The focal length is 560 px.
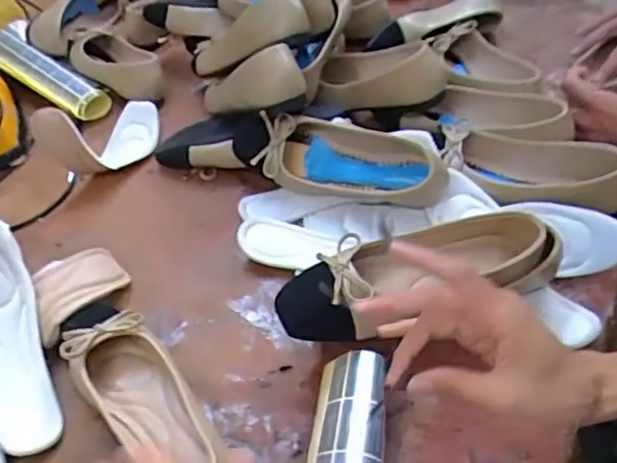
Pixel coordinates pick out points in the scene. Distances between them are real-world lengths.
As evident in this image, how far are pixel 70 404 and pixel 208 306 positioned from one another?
154mm

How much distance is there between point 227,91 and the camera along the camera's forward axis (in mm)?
645

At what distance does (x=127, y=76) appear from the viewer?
798 mm

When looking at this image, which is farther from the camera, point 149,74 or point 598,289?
point 149,74

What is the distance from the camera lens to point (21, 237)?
2.179 feet

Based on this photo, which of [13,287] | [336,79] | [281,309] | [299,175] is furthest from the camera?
[336,79]

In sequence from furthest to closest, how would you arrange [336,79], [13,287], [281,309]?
1. [336,79]
2. [13,287]
3. [281,309]

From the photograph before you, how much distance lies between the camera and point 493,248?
0.52m

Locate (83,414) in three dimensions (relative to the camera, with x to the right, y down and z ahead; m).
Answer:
(-0.202, 0.164, 0.505)

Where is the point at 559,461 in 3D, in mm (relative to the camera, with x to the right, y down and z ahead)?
(199, 183, 447)

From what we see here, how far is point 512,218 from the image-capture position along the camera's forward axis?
0.50 meters

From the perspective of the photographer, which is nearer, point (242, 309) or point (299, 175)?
point (242, 309)

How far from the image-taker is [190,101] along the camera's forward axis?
81.4cm

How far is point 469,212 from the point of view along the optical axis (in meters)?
0.60

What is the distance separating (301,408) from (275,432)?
3.0 cm

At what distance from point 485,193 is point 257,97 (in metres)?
0.27

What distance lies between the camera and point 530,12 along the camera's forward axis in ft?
2.94

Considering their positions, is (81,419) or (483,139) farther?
(483,139)

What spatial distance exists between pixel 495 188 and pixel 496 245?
10.9 centimetres

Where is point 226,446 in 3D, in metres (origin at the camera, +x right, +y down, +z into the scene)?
(-0.069, 0.182, 0.478)

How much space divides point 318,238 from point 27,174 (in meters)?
0.38

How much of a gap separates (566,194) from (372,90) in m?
0.25

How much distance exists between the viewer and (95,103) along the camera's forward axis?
79.0 centimetres
